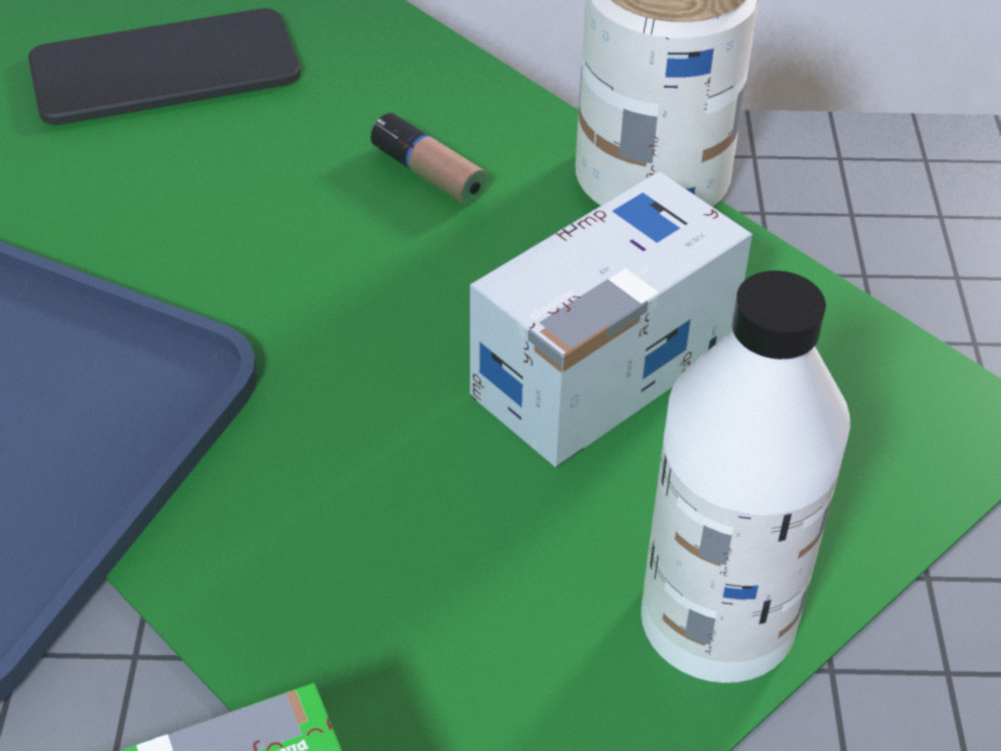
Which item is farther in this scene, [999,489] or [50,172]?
[50,172]

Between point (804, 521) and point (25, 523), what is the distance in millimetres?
339

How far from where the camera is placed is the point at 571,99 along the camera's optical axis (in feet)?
4.359

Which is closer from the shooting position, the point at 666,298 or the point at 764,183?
the point at 666,298

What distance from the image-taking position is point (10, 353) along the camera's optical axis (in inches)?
29.82

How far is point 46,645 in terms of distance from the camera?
644 mm

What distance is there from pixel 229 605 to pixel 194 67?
375 mm

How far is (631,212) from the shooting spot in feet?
2.383

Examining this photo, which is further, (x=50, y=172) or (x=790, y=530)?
(x=50, y=172)

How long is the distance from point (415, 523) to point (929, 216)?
34.2cm

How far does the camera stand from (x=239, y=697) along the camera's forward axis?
0.632 metres

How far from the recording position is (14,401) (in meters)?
0.736

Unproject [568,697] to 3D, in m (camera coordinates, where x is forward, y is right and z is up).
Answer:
(0.634, 0.027, -0.130)

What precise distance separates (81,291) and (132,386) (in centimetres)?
7.2

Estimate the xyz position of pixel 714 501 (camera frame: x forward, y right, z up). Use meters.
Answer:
(0.562, 0.076, -0.045)

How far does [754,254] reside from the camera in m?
0.817

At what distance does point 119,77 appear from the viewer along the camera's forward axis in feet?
2.958
